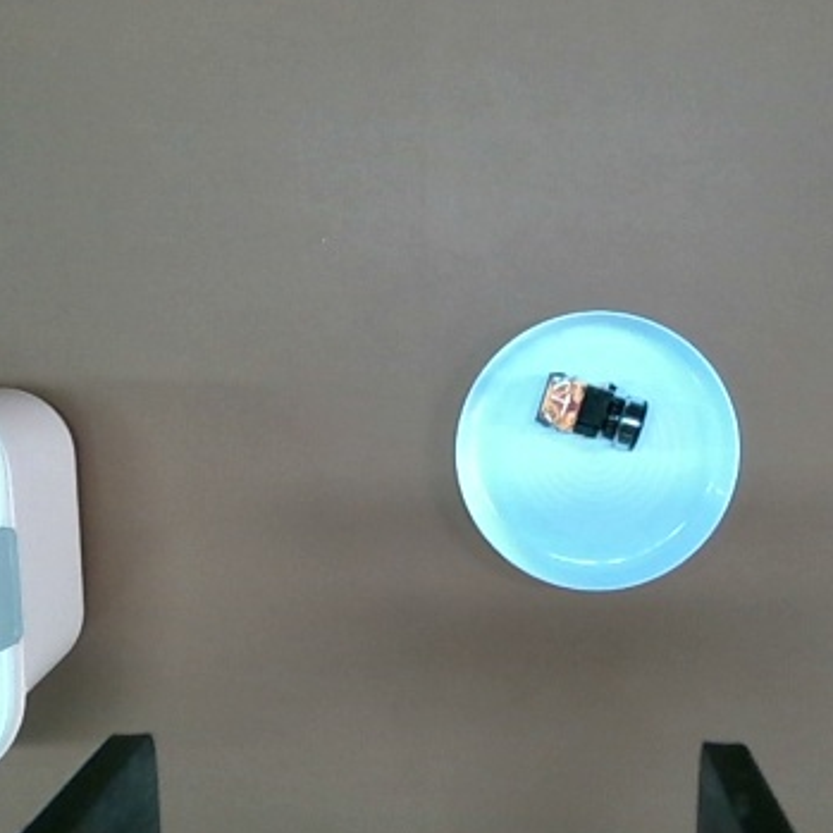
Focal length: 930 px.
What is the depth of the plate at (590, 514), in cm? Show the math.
Physical size: about 18.6 cm
Opposite edges: (498, 550), (697, 351)
Size in the image = sqrt((697 - 498)^2 + (550 - 351)^2) = 281 px
Depth = focal length * physical size / size in the image = 930 * 18.6 / 281 = 61.6 cm
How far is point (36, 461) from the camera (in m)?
0.55
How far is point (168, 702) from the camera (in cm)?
65.4
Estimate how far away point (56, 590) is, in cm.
57.8
